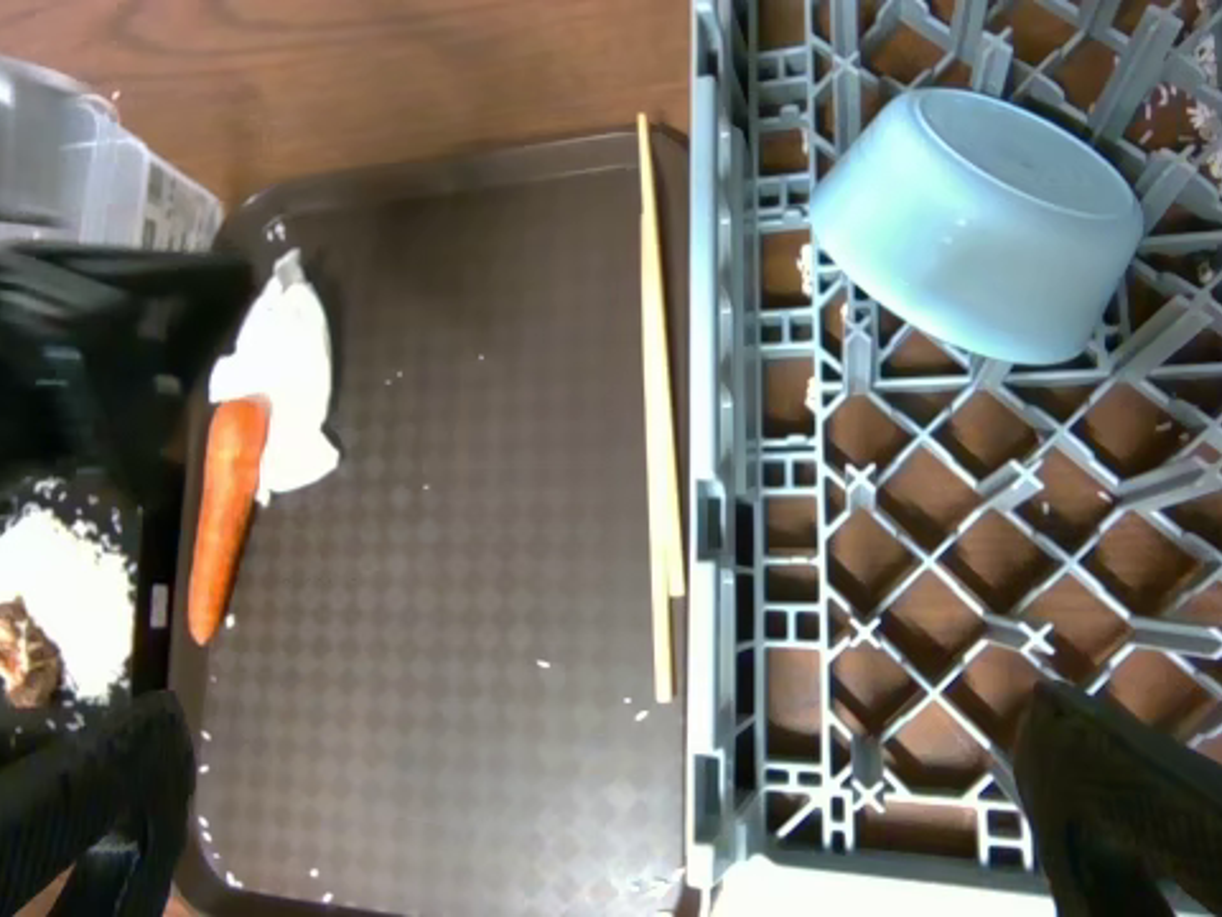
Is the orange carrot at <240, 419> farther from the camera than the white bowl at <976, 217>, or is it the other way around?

The orange carrot lies farther out.

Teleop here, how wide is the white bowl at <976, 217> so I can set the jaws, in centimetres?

Probably around 10.0cm.

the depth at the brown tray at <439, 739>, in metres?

0.414m.

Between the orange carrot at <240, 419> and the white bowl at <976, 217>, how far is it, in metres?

About 0.374m.

